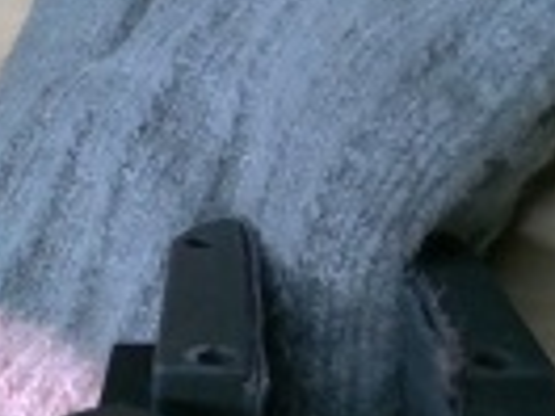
Please identify which of pixel [426, 254] and pixel [170, 144] is nearest the camera.
Pixel [426, 254].
For the log: distance between pixel [39, 123] and pixel [170, 144]?
1.1 in.
In three-dimensional space, how far apart are pixel [456, 325] and pixel [426, 254]?
0.6 in.
Give me the range from the camera to pixel [119, 220].
4.2 in.
Camera distance of pixel [456, 325]?
3.1 in.
Does pixel [39, 123] appear closer to the camera than pixel [220, 182] in this picture? (Y/N)
N.
From this vantage point, how far off is pixel [136, 313]?
3.9 in.
